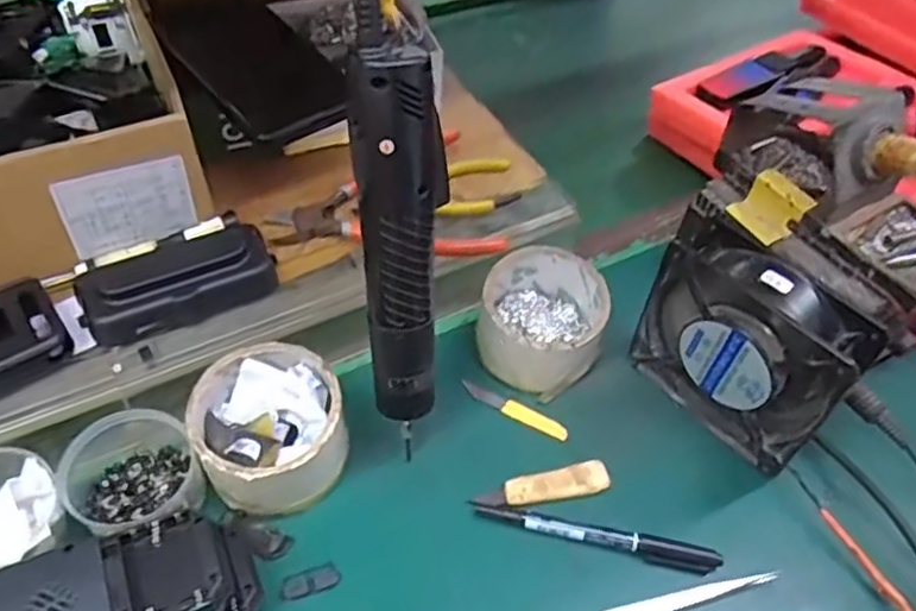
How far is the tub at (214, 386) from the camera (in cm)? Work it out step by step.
Opposite edges: (266, 341), (266, 515)
True size across the view ≈ 9.8 cm
Size in the image = 515 − 341 = 174 px
Focal length ≈ 740 px
Depth = focal length × true size / size in the image = 740 × 9.8 / 174 = 41.7 cm
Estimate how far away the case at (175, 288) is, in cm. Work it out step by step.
Opposite edges: (81, 322), (273, 255)
True size across the view ≈ 11.8 cm
Size in the image = √((273 − 81)² + (322 − 255)²) = 203 px
Depth = focal length × true size / size in the image = 740 × 11.8 / 203 = 43.0 cm
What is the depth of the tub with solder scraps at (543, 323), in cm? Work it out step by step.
Opposite edges: (543, 245), (543, 401)
True size across the view ≈ 10.3 cm
Size in the image = 401 − 245 = 156 px
Depth = focal length × true size / size in the image = 740 × 10.3 / 156 = 48.9 cm
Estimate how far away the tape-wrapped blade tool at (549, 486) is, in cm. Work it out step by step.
Opposite edges: (471, 503), (609, 472)
True size across the view ≈ 8.3 cm
Size in the image = √((609 − 471)² + (503 − 472)²) = 141 px
Depth = focal length × true size / size in the image = 740 × 8.3 / 141 = 43.6 cm
